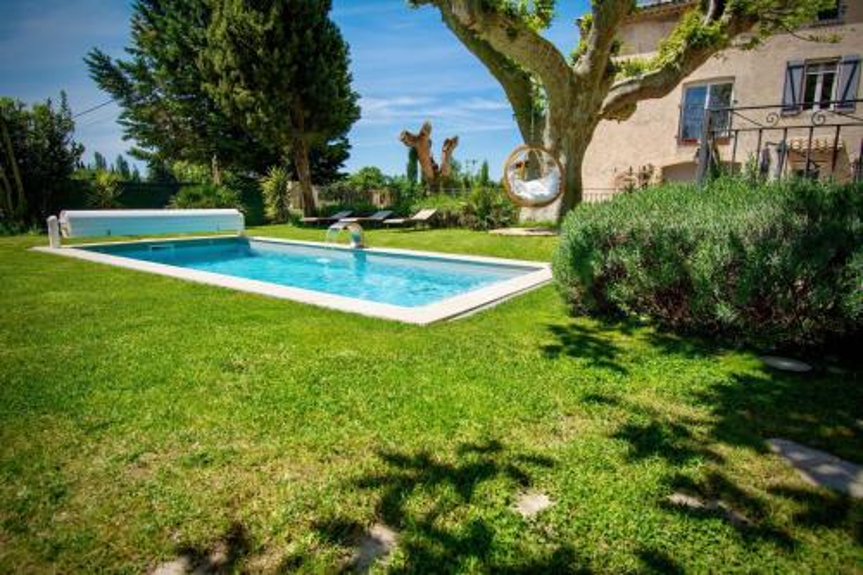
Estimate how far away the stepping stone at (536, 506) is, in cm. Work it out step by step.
Edge pixels: (513, 504), (554, 504)
Physical size ≈ 20.6 cm
Size in the image = 554 - 513 = 41 px
Focal length ≈ 460 px
Depth = focal length · physical size / size in the image = 460 · 20.6 / 41 = 231.1 cm
